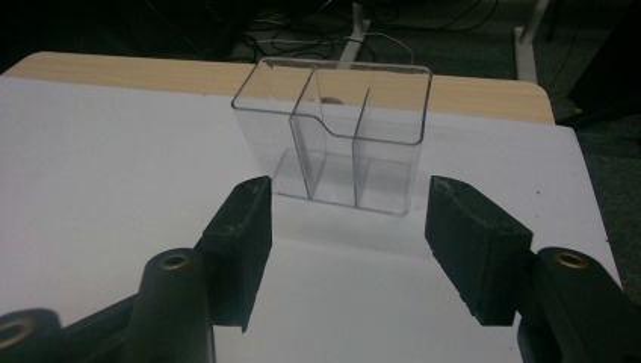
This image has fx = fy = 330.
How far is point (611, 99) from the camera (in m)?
1.019
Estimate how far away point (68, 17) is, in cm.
120.2
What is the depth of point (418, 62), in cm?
147.6
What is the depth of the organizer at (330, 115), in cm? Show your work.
Actual span ≈ 11.4 cm
Edge pixels: (317, 201), (335, 63)
Span in the image = √((335 - 317)² + (201 - 63)²) = 139 px
Distance from the camera = focal length · actual span / span in the image = 330 · 11.4 / 139 = 27.1 cm
